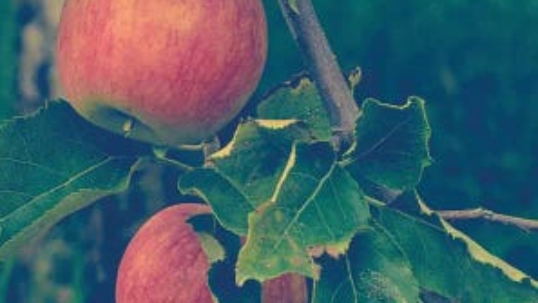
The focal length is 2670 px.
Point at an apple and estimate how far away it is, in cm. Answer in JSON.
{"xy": [160, 46], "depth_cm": 95.7}
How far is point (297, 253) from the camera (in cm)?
87.5
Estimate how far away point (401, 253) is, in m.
0.91
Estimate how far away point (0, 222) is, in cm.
96.1
